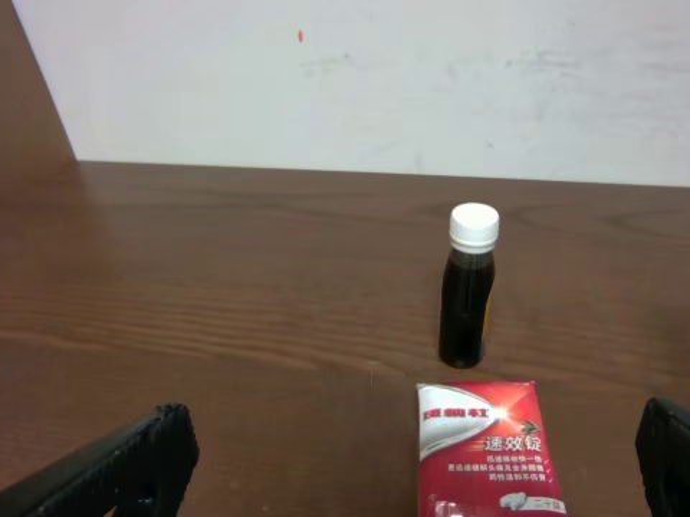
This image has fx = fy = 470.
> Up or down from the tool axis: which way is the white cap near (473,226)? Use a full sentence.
To aim directly at the white cap near (473,226), the end effector must shift, in its own frame, down.
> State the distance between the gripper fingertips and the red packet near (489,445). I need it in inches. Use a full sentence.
From the end effector fingertips to the red packet near (489,445) it is 6.3 inches.
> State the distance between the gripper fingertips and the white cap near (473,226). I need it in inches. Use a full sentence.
From the end effector fingertips to the white cap near (473,226) it is 7.6 inches.
